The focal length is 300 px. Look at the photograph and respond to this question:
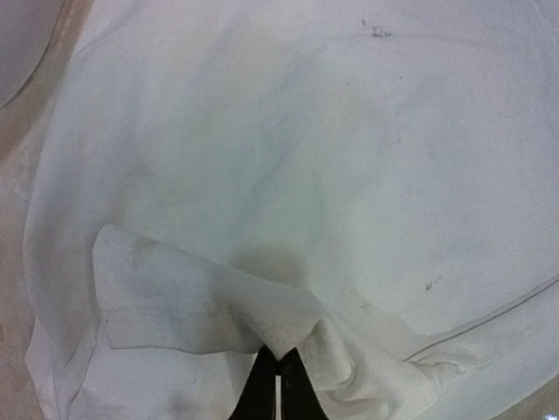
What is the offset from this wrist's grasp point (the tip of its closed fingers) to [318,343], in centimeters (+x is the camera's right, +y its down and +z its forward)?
(1.8, 0.9, 3.0)

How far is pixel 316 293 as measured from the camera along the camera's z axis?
0.476 ft

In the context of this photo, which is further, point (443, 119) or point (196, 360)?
point (443, 119)

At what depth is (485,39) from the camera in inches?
6.57

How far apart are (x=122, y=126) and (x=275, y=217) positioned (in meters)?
0.102

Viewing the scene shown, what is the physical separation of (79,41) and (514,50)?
340 mm

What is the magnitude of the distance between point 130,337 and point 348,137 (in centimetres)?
15.4

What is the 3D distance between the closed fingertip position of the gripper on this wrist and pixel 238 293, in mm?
35

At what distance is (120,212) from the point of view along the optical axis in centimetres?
14.8

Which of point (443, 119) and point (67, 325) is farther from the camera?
point (443, 119)

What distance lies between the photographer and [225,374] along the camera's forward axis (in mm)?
132

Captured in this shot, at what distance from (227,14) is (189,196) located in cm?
12.0

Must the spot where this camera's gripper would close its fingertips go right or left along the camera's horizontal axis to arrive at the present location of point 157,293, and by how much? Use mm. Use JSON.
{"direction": "left", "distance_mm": 54}

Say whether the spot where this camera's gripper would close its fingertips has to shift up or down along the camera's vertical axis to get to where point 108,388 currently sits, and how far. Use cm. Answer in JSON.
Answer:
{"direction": "down", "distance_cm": 5.8}

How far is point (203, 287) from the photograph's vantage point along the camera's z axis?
0.398ft

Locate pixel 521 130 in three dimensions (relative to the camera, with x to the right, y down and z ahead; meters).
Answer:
(0.175, -0.053, 0.159)

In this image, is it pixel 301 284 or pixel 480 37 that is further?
pixel 480 37

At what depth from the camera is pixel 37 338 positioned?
139mm

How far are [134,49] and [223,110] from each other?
0.252ft

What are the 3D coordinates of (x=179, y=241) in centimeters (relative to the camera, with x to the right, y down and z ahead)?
(-5.1, 1.9, 14.7)

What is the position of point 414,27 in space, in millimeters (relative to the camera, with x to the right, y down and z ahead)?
(95, -122, 165)

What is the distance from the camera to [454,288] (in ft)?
0.480

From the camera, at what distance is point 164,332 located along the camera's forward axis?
124 millimetres

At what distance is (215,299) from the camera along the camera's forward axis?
121 mm

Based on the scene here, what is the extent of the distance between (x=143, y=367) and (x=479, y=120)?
25.0 centimetres
